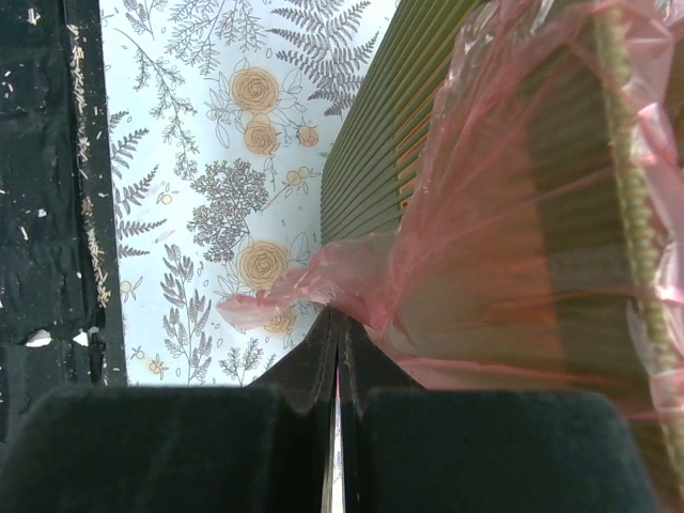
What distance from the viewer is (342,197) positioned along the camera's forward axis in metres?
0.275

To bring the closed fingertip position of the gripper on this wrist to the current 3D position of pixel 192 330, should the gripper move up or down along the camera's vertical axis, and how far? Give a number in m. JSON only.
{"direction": "down", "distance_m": 0.035}

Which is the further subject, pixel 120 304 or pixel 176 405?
pixel 120 304

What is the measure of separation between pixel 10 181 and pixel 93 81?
0.097 meters

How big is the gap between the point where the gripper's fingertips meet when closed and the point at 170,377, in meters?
0.223

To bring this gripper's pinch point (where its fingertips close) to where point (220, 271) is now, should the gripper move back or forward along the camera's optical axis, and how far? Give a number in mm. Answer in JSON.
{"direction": "forward", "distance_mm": 183}

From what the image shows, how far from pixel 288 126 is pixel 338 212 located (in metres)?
0.111

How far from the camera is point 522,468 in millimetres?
30

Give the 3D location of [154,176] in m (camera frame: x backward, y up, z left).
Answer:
(-0.325, 0.066, 0.146)

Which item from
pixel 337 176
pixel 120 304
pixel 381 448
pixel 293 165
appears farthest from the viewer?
pixel 293 165

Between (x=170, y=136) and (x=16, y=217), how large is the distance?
4.90 inches

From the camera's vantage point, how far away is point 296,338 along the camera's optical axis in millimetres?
343

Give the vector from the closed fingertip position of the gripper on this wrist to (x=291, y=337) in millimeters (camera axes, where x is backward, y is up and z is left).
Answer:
(-193, -43, 40)

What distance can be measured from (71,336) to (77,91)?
18.7 centimetres

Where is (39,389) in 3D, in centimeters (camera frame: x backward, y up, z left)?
(-29.6, -9.2, 21.7)

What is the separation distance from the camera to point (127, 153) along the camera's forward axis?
12.62 inches

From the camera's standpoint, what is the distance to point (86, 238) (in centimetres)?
31.4

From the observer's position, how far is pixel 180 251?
32.5 cm

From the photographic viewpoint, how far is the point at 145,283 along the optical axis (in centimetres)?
31.7

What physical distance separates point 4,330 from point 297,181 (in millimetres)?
240

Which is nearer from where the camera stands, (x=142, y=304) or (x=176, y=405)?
(x=176, y=405)

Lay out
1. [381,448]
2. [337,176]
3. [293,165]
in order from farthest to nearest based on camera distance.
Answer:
[293,165]
[337,176]
[381,448]

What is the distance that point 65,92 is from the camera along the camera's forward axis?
1.044 ft

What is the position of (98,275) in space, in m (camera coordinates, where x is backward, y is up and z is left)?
(-0.314, -0.011, 0.184)

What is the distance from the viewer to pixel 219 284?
331mm

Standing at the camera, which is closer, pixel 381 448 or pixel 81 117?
pixel 381 448
